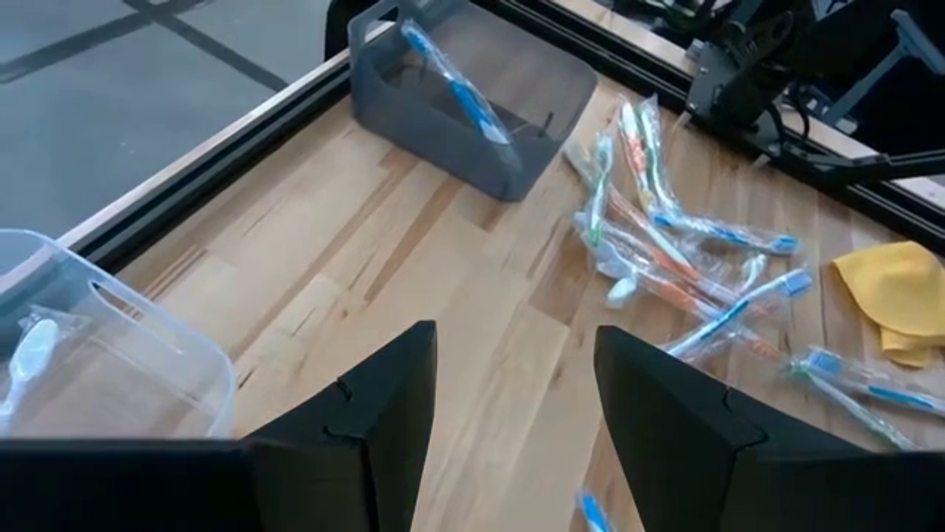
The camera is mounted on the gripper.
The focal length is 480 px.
What's the vertical misalignment between the gripper heading and the grey bin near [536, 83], seen in the wrist cam? Roughly 6.8cm up.
Estimate how far from the lens the grey bin is. Roughly 49.0cm from the viewpoint.
What's the distance from the claw tips to the toothbrush near [37, 345]? Around 25.6cm to the toothbrush near [37, 345].
To get my fingers lined up with the grey bin, which way and how far do I move sideways? About 5.1cm right.
